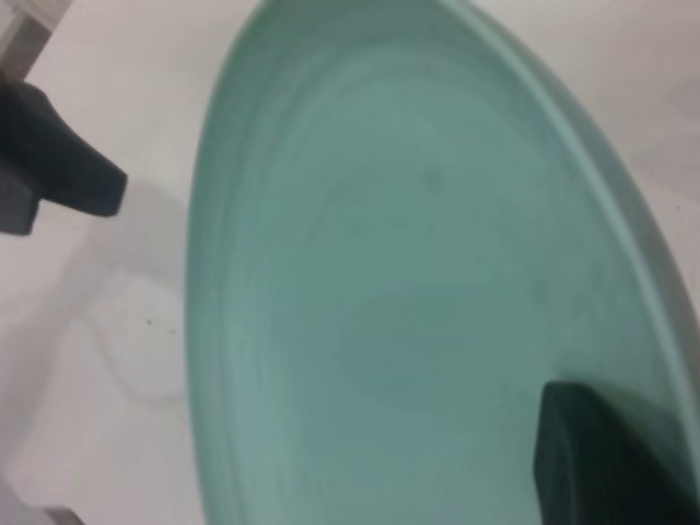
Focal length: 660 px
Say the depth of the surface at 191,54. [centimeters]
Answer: Roughly 61 centimeters from the viewpoint.
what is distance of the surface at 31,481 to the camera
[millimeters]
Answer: Somewhere near 501 millimeters.
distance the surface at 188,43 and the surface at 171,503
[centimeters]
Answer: ~41 centimeters
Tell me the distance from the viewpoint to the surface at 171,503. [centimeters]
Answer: The depth is 42 centimeters.
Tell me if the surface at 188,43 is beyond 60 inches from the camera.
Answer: No.
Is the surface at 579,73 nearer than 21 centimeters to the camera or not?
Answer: No.
